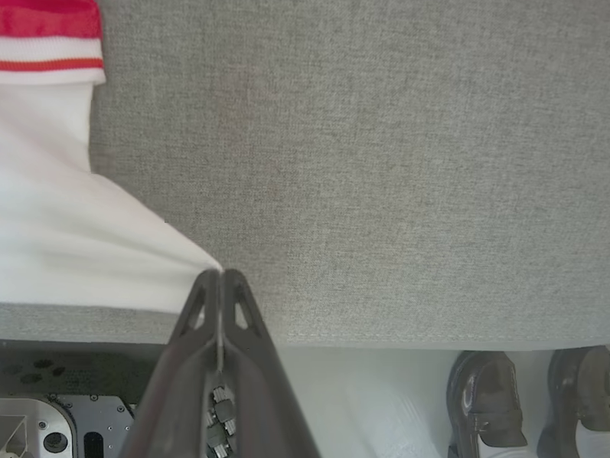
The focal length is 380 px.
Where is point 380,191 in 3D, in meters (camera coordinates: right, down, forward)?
(0.033, -0.017, 0.175)

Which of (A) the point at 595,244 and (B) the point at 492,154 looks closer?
(B) the point at 492,154

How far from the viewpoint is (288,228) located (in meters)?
0.173

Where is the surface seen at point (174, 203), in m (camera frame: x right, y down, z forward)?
(-0.056, -0.011, 0.157)

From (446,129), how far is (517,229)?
0.195ft

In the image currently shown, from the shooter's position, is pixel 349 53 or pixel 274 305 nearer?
pixel 349 53

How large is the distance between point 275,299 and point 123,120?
10.4 cm

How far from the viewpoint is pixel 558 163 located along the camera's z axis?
18.5 centimetres

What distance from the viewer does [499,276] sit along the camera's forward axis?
19.6 centimetres

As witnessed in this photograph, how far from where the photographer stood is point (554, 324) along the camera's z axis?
21.1cm

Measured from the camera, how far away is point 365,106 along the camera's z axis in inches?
6.39

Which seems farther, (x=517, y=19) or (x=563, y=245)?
(x=563, y=245)

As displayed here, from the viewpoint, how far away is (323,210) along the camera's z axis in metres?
0.173

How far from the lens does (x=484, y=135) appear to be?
174 millimetres

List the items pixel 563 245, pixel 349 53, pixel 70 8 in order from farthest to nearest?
pixel 563 245 → pixel 349 53 → pixel 70 8

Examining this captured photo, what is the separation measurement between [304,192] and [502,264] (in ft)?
0.332

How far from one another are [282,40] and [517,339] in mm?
184

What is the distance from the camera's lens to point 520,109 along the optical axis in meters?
0.174

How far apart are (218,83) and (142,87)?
0.097 feet

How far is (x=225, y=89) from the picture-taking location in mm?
145

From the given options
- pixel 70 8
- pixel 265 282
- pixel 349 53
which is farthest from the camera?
pixel 265 282

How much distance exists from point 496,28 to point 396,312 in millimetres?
128

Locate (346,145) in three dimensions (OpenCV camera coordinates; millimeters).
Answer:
(17, -36, 166)
